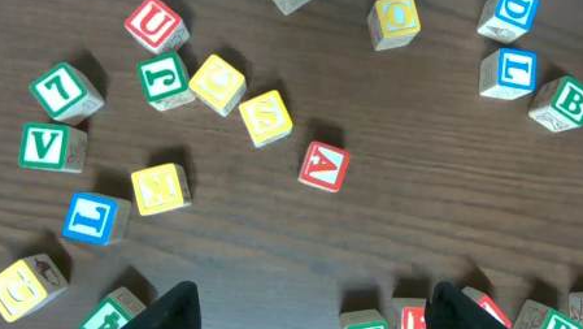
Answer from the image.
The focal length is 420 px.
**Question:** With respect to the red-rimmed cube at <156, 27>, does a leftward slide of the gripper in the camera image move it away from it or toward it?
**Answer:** toward it

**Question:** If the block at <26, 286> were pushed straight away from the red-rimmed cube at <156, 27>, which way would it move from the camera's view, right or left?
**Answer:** left

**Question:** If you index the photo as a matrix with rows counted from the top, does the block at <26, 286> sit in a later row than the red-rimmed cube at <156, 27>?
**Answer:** yes

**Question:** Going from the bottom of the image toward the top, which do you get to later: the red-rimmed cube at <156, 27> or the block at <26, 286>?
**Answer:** the red-rimmed cube

